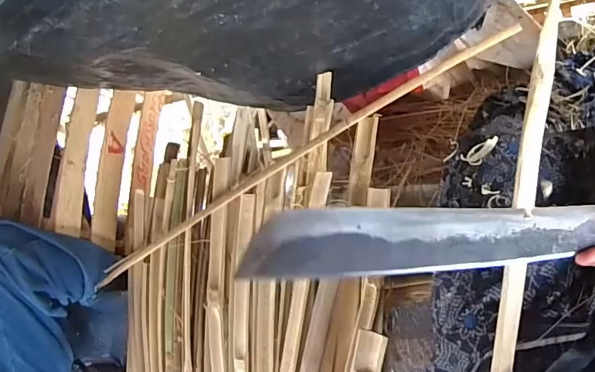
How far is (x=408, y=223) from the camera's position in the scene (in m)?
0.291

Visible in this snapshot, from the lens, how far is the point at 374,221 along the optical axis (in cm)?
29.3

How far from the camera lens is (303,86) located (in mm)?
792

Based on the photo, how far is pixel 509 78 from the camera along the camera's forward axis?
104.7 cm

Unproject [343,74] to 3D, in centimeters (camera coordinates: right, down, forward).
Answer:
(7.5, -18.6, 78.4)

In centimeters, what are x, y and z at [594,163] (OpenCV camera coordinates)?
(38.5, -2.0, 53.4)

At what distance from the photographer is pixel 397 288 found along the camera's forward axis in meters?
0.665

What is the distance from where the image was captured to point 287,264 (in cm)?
29.4

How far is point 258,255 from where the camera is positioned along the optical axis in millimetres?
299

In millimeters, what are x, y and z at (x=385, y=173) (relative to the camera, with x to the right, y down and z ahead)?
(223, -33, 1193)

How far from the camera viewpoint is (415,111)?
116.0 cm

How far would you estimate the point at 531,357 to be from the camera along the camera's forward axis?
1.429ft
